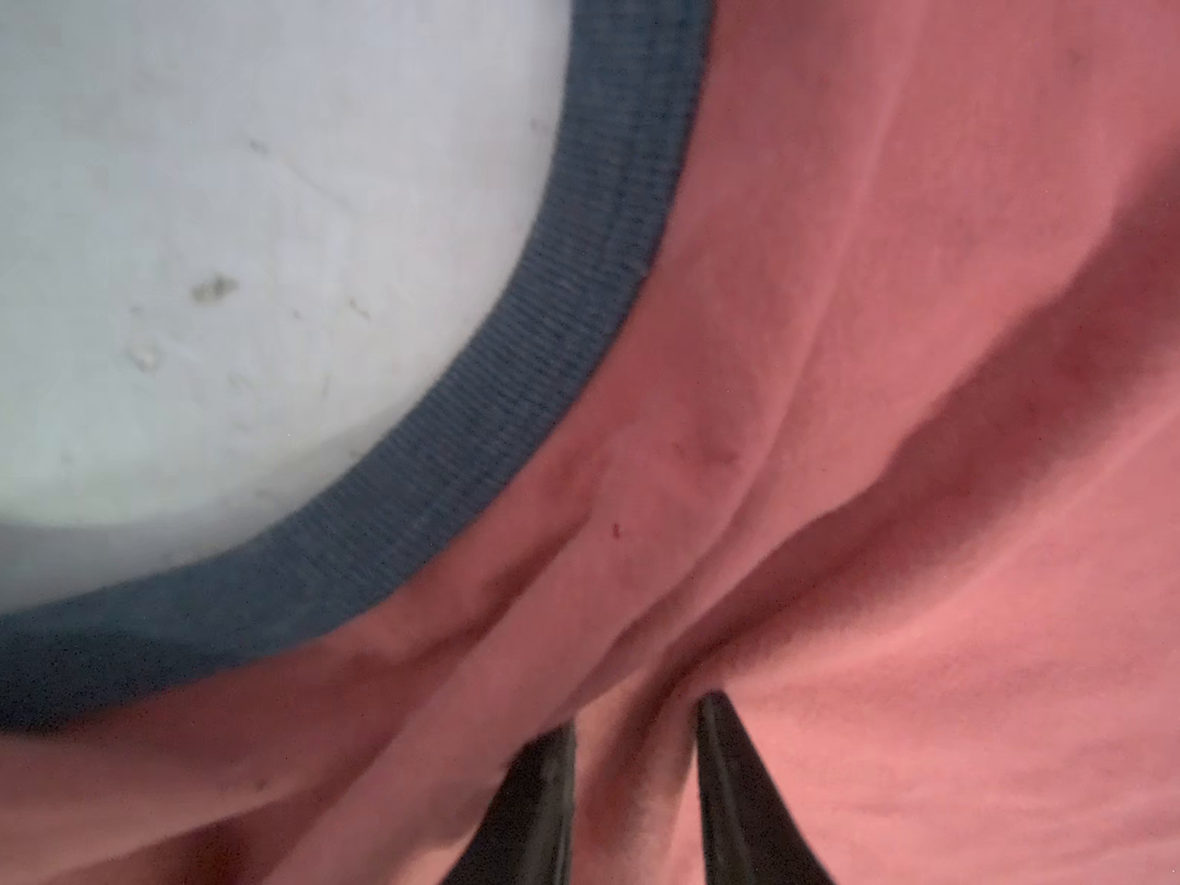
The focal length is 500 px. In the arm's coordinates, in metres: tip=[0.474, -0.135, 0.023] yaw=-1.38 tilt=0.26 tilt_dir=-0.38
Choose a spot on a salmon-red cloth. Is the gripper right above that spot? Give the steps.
Salmon-red cloth: at (943, 477)
Where the gripper would land: (636, 719)
Offset right in the picture ≈ 0.053 m
Offset up in the picture ≈ 0.046 m
Picture right, in the arm's axes = (cos(yaw), sin(yaw)) = (cos(-1.38), sin(-1.38)) = (0.190, -0.982)
Picture up, in the arm's axes = (-sin(yaw), cos(yaw)) = (0.982, 0.190)
Move = offset right * picture right + offset up * picture up = 0.053 * (0.190, -0.982) + 0.046 * (0.982, 0.190) = (0.055, -0.043) m
Target = tip + move = (0.474, -0.135) + (0.055, -0.043) = (0.529, -0.178) m
Distance to move = sqrt(0.055^2 + (-0.043)^2) = 0.070 m
Lined up (within 0.02 m)? 0.070 >= 0.02, so no
